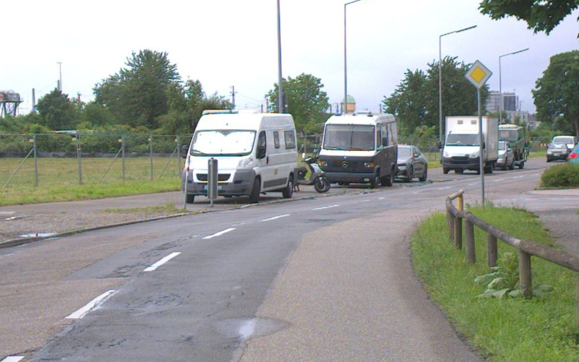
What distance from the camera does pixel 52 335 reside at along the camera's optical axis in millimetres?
14235

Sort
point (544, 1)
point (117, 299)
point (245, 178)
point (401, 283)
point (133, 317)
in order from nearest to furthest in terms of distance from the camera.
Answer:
1. point (133, 317)
2. point (117, 299)
3. point (401, 283)
4. point (544, 1)
5. point (245, 178)

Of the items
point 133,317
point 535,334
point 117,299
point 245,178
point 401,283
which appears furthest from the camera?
point 245,178

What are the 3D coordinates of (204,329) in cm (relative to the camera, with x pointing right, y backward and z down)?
(-70, -1474, 120)

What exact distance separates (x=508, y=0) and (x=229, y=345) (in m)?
13.7

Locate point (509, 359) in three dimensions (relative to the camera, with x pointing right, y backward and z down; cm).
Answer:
(148, -1216, 119)

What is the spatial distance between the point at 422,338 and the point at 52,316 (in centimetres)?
379

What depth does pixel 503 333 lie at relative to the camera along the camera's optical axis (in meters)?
13.5

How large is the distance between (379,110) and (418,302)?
168ft

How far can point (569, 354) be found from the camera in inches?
457

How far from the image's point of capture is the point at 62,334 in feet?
46.8

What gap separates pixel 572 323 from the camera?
44.1 feet

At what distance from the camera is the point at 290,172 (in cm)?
5062

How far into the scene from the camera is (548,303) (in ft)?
47.8

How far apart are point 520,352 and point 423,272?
8749mm

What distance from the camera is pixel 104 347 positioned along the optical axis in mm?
13321

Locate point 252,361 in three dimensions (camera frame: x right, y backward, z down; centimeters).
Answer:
(-26, -1239, 122)

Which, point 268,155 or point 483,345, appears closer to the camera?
point 483,345

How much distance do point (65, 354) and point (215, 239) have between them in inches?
583

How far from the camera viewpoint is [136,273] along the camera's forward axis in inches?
845

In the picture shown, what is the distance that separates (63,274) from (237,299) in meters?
5.28

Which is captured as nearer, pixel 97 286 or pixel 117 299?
pixel 117 299

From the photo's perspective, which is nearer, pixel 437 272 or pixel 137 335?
pixel 137 335
